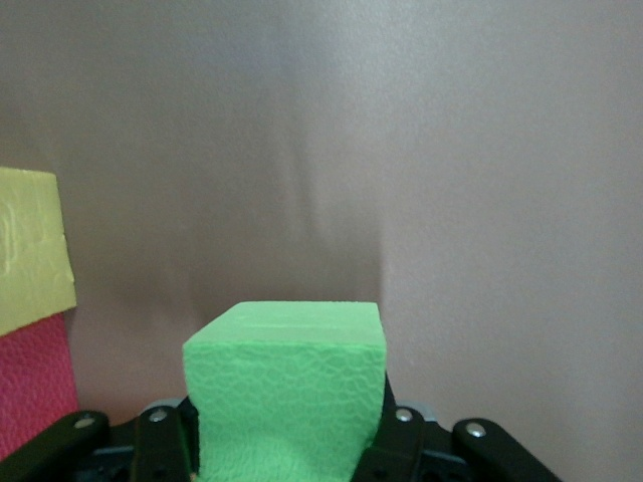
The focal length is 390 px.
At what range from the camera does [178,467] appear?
8.6 cm

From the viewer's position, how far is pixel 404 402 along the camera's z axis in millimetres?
184

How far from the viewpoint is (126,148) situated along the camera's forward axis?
0.177m

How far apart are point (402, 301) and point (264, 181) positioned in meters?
0.086

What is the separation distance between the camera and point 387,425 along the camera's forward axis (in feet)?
0.358

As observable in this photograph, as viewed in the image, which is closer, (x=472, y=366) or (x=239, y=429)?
(x=239, y=429)

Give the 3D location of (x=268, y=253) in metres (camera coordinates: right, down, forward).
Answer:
(-0.026, 0.004, 0.183)

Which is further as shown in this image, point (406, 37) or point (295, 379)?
point (406, 37)

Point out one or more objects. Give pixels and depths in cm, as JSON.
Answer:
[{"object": "green block", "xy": [285, 387], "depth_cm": 10.9}, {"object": "yellow block", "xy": [31, 261], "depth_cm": 15.9}]

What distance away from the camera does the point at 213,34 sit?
6.78 inches

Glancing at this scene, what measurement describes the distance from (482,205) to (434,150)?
0.034m

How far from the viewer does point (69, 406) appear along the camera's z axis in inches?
7.29

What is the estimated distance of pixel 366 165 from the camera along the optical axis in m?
0.179

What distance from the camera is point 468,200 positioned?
18.1 centimetres

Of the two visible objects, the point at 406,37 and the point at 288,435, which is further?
the point at 406,37

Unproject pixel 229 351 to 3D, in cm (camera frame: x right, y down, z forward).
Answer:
(-2.7, 3.0, 10.8)

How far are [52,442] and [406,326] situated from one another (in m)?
0.141

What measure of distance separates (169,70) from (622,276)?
233 mm
